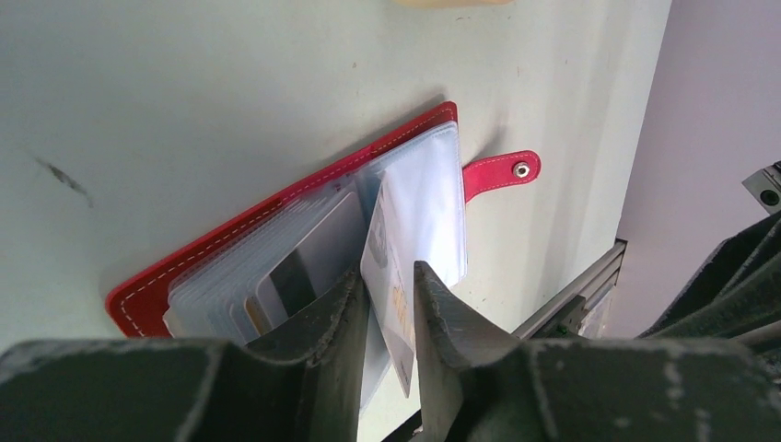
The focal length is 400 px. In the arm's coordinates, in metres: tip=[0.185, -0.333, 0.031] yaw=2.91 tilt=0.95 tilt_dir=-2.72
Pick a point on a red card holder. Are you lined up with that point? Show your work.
Red card holder: at (136, 301)
Where the gripper would land if lowered straight down: (388, 269)
Offset right in the image ≈ -0.076 m
Offset up in the image ≈ 0.012 m (measured in the arm's xy plane; from this camera angle, the point appears below the landing spot)
Image right, in the arm's axes = (cos(yaw), sin(yaw)) = (cos(2.91), sin(2.91)) = (-0.973, 0.230)
Image up, in the arm's axes = (-sin(yaw), cos(yaw)) = (-0.230, -0.973)
Move = offset right × image right + offset up × image up = -0.076 × (-0.973, 0.230) + 0.012 × (-0.230, -0.973) = (0.071, -0.029) m
New position = tip + move = (0.185, -0.333) + (0.071, -0.029) = (0.256, -0.362) m
Distance to move = √(0.071² + (-0.029)²) = 0.077 m
Lined up (within 0.02 m)? 0.077 ≥ 0.02, so no
